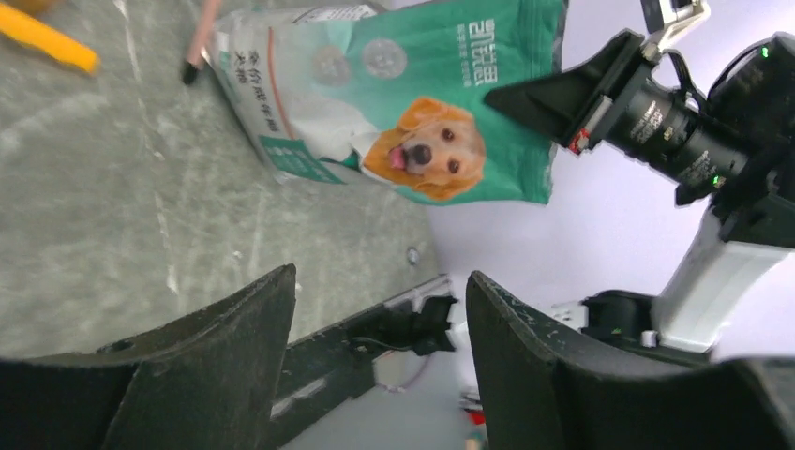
If the end effector travels 640 millimeters straight along where it's pointed, does it stop short of the bag located at (357, 84)? Answer yes or no. Answer: no
What's the approach-axis offset to the yellow scoop located at (23, 28) from the fingertips? A rough figure will do. Answer: About 250 millimeters.
side-to-side offset of the yellow scoop located at (23, 28) from fingertips
A rough figure will do. Answer: Maybe 301 millimeters to the left.
In the left-right direction, how far is the bag located at (357, 84) from the fingers? A rough figure will do. Answer: Approximately 37 millimeters to the left.
